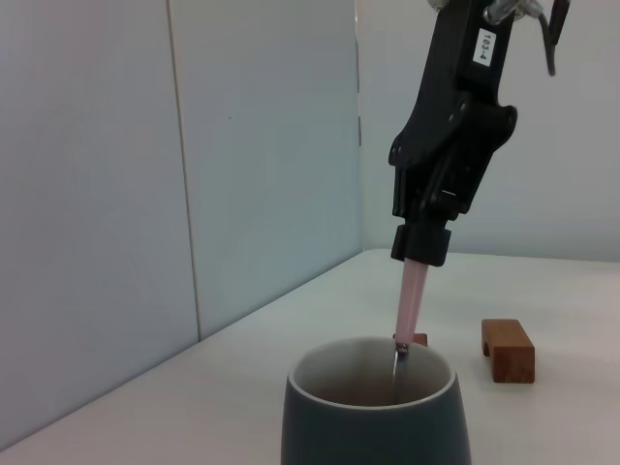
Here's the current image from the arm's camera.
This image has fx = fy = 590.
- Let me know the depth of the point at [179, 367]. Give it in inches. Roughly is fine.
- About 21 inches
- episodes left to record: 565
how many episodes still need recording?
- 565 episodes
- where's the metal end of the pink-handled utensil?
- It's inside the cup.
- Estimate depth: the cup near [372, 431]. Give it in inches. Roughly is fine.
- About 10 inches
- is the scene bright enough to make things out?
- Yes, it's brightly lit and objects are easy to see.
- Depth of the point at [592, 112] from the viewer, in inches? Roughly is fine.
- About 30 inches
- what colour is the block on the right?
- reddish brown
